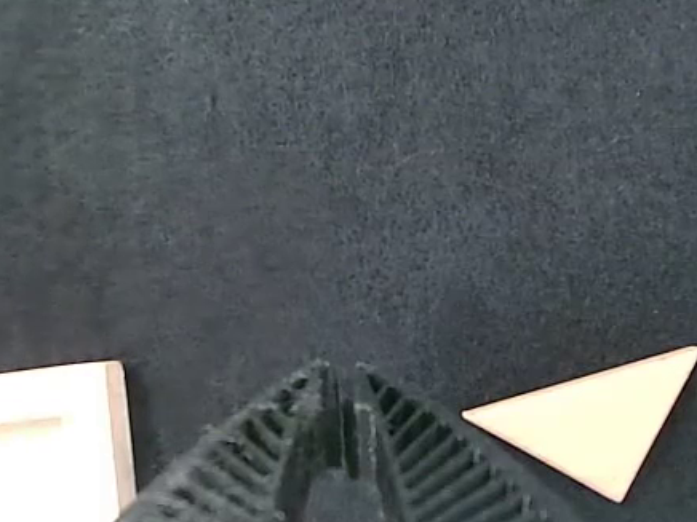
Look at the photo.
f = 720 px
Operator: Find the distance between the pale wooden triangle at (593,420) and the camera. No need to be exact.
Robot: 14cm
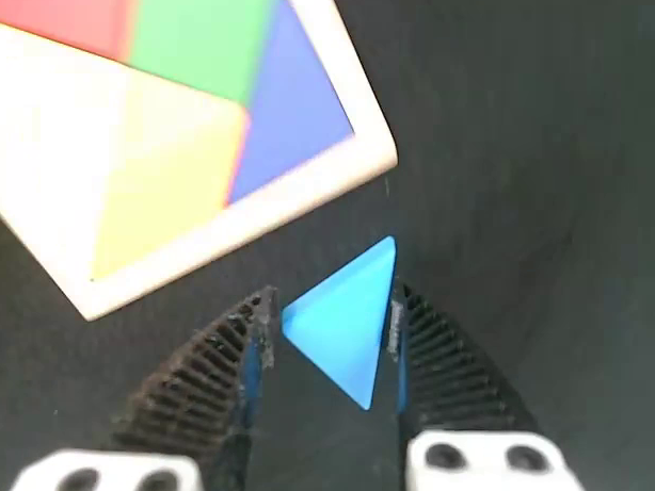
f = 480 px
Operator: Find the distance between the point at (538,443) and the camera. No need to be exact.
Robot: 8cm
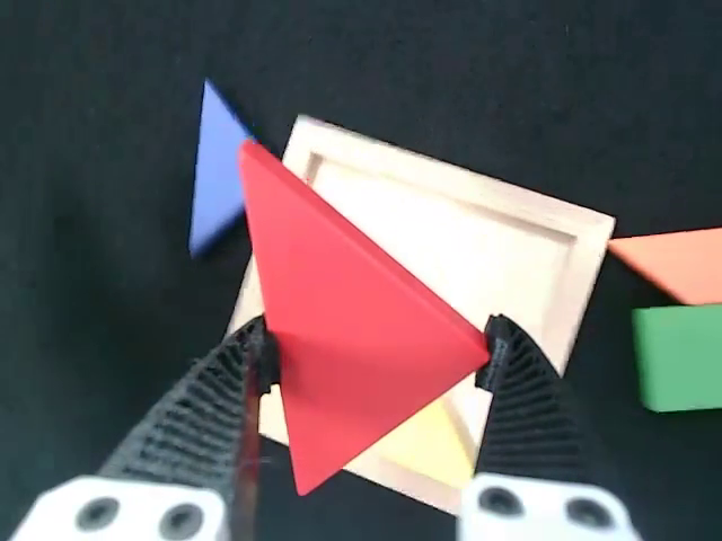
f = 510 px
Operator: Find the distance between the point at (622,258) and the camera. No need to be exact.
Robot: 18cm
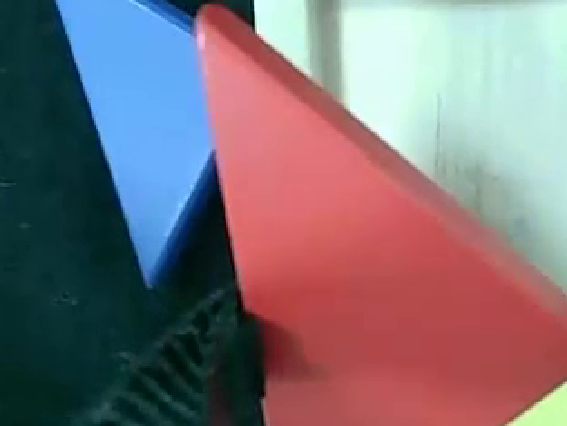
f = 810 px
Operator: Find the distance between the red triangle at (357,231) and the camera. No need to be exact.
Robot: 12cm
